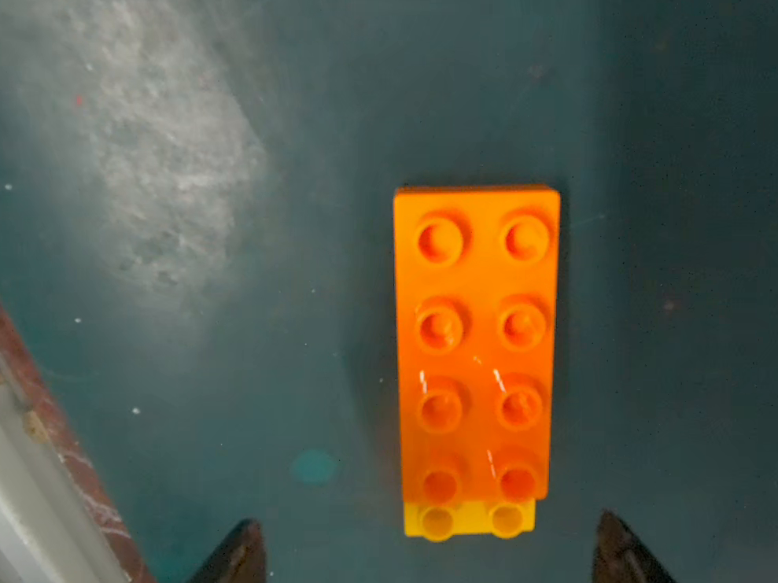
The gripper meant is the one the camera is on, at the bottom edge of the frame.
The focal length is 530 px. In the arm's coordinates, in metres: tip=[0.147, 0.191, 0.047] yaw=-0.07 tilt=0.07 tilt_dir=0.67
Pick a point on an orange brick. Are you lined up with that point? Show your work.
Orange brick: at (475, 345)
Where the gripper would land: (405, 460)
Gap right in the image ≈ 0.014 m
Gap up in the image ≈ 0.025 m
Image right, in the arm's axes = (cos(yaw), sin(yaw)) = (cos(-0.07), sin(-0.07)) = (0.998, -0.070)
Image up, in the arm's axes = (-sin(yaw), cos(yaw)) = (0.070, 0.998)
Move = gap right × image right + gap up × image up = 0.014 × (0.998, -0.070) + 0.025 × (0.070, 0.998) = (0.016, 0.024) m
Target = tip + move = (0.147, 0.191) + (0.016, 0.024) = (0.163, 0.215) m
Distance to move = √(0.016² + 0.024²) = 0.029 m
Lined up (within 0.02 m)? 0.029 ≥ 0.02, so no
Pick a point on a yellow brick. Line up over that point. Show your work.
Yellow brick: at (470, 519)
Where the gripper would land: (405, 460)
Gap right in the image ≈ 0.014 m
Gap up in the image ≈ -0.014 m
Image right, in the arm's axes = (cos(yaw), sin(yaw)) = (cos(-0.07), sin(-0.07)) = (0.998, -0.070)
Image up, in the arm's axes = (-sin(yaw), cos(yaw)) = (0.070, 0.998)
Move = gap right × image right + gap up × image up = 0.014 × (0.998, -0.070) + (-0.014) × (0.070, 0.998) = (0.013, -0.015) m
Target = tip + move = (0.147, 0.191) + (0.013, -0.015) = (0.160, 0.176) m
Distance to move = √(0.013² + (-0.015)²) = 0.01985 m
Lined up already (within 0.02 m)? 0.01985 < 0.02, so yes
